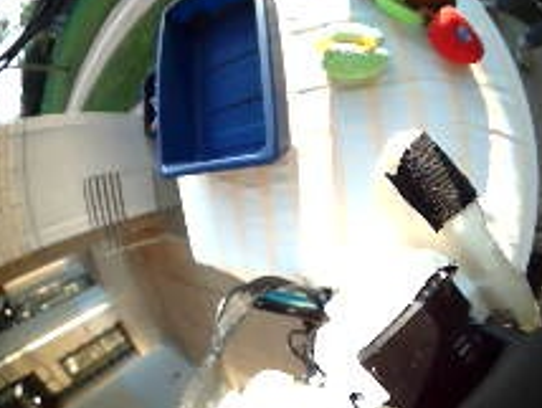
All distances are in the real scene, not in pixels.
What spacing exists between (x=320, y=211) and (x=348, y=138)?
120 mm

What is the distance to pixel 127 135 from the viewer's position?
1166 millimetres

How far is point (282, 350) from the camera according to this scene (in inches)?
56.99

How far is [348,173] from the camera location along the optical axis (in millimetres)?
273

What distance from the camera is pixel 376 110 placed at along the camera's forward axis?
0.239m

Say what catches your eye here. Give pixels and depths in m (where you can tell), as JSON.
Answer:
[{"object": "green ring", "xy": [396, 6]}, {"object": "white-covered table", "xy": [330, 176], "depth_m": 0.286}, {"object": "yellow-green toy", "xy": [355, 57], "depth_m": 0.189}, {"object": "blue container", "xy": [216, 62], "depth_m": 0.335}, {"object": "red toy", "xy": [454, 34]}]

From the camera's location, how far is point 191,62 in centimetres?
35.4

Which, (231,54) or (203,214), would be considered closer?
(231,54)

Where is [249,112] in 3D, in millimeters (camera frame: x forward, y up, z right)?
(325, 163, -37)

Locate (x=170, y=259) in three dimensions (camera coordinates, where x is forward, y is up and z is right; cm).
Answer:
(196.7, -62.5, -114.6)

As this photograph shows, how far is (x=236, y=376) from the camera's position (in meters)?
1.933

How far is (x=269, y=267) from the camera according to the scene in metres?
0.367

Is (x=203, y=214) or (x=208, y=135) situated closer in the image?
(x=208, y=135)

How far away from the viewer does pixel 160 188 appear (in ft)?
3.552

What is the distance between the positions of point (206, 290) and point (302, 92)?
6.363ft

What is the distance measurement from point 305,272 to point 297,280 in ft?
0.081

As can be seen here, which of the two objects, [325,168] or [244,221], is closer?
[325,168]

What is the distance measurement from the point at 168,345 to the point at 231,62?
171.42 inches
